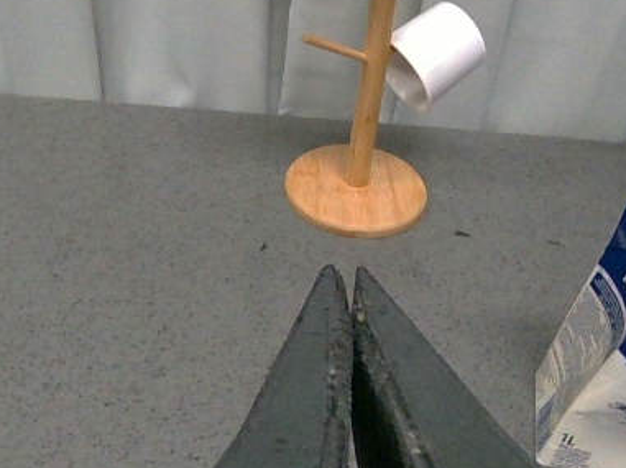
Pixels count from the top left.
Set the gripper width for the cup near (437, 48): how wide is it?
[A] 87 millimetres
[B] 61 millimetres
[B]

The cup near (437, 48) length?
[A] 90 millimetres
[B] 64 millimetres
[A]

Work out how far the cup near (437, 48) is from the camera's viewpoint.
[A] 1811 millimetres
[B] 970 millimetres
[C] 520 millimetres
[C]

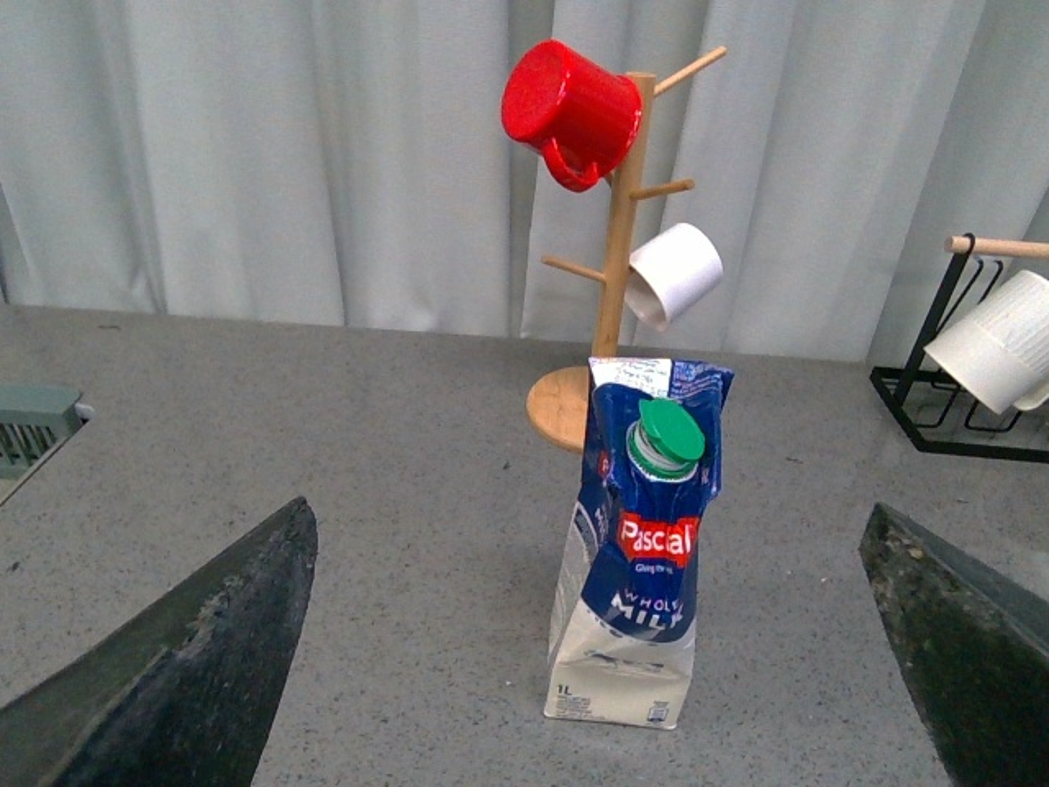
Set the gripper width for the red mug: how wide is it?
[A] 332 millimetres
[B] 91 millimetres
[C] 216 millimetres
[D] 141 millimetres
[B]

Work out how far the cup near (676, 269) is from the camera's viewpoint.
[A] 796 millimetres
[B] 525 millimetres
[B]

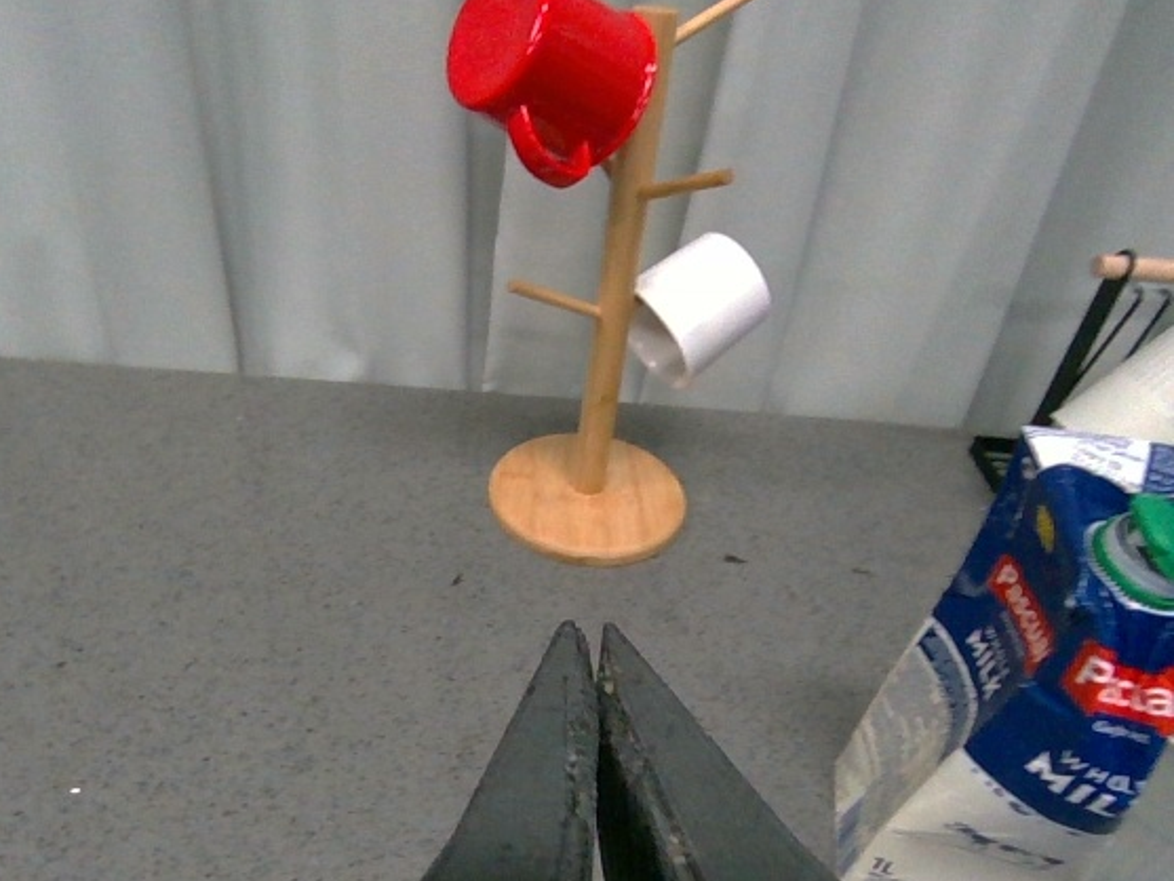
Work out how far the cup near (702, 296) is from the camera's viewpoint.
[A] 470 millimetres
[B] 264 millimetres
[C] 148 millimetres
[D] 83 millimetres
[A]

